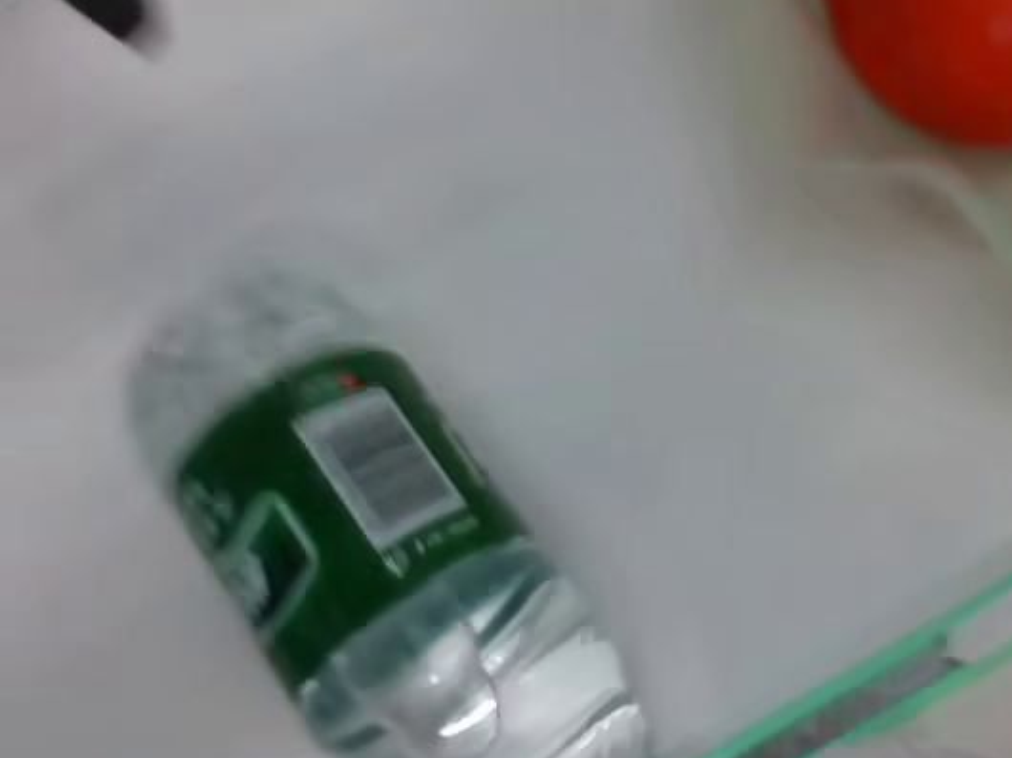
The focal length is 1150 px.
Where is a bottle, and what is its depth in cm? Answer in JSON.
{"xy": [447, 665], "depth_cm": 20.9}
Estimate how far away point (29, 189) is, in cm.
31.1
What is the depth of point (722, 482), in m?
0.27
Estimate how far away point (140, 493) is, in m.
0.28
